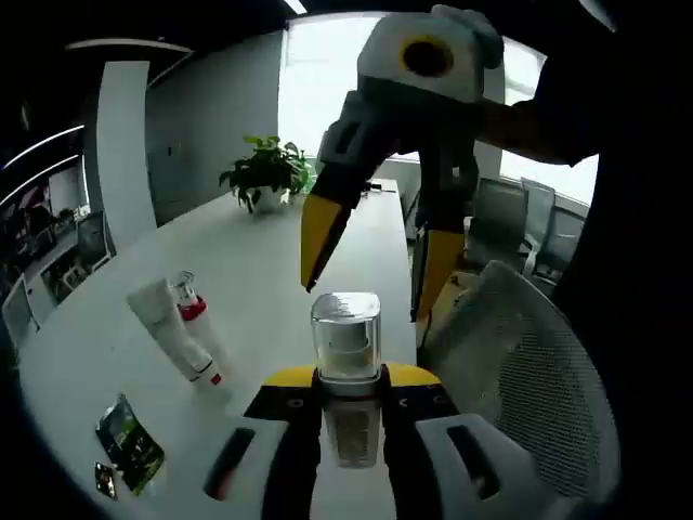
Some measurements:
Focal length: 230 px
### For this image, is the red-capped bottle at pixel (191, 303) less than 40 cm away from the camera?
yes

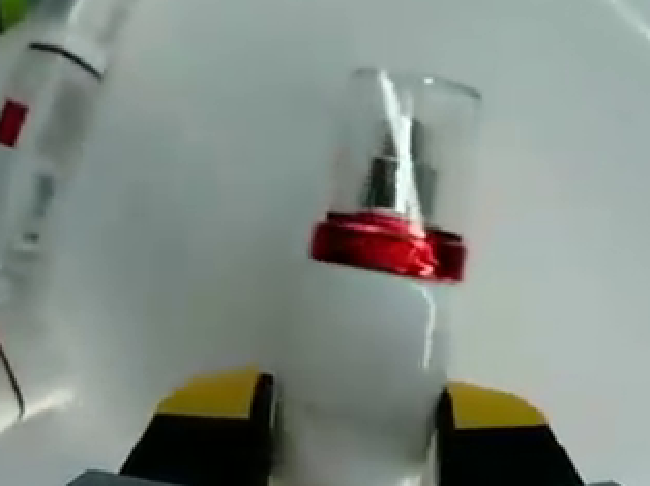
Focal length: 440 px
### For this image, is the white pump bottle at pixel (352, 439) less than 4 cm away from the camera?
no

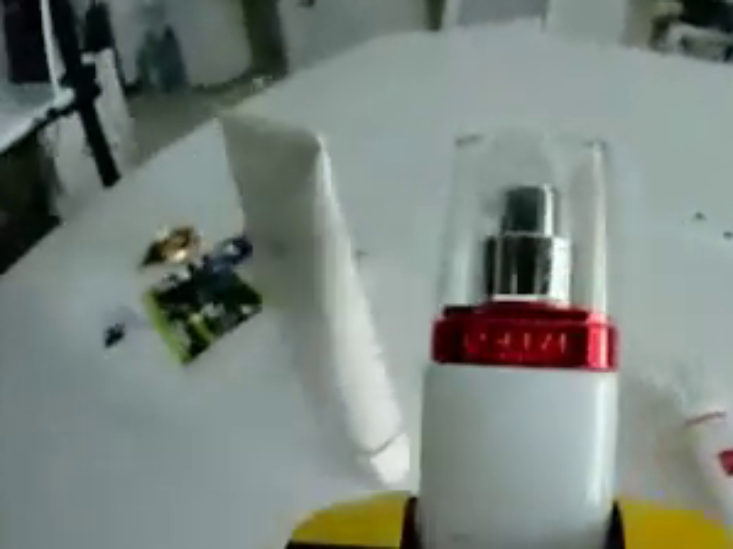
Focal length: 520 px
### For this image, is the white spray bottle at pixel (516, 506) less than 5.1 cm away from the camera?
no

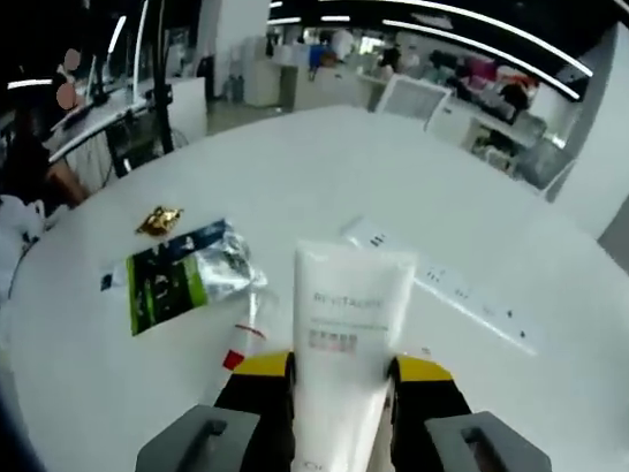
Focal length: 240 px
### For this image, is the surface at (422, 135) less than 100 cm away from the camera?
yes

